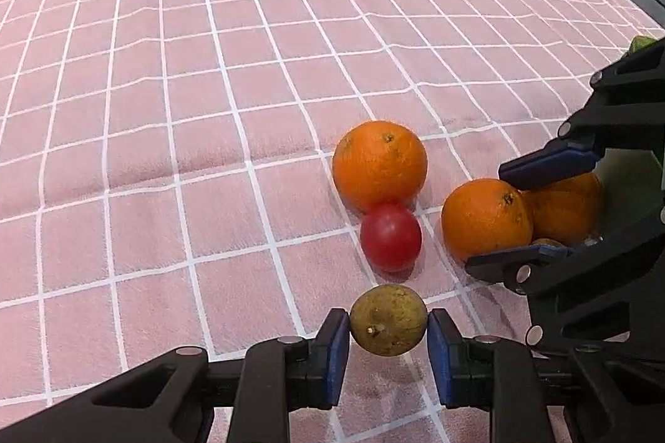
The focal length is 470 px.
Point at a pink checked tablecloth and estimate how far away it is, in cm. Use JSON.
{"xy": [142, 106], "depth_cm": 24.4}
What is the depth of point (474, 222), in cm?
20.6
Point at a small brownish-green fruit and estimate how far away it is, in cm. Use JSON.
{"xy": [388, 319], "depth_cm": 15.0}
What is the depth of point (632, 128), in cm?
15.2
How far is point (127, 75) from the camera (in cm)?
25.7
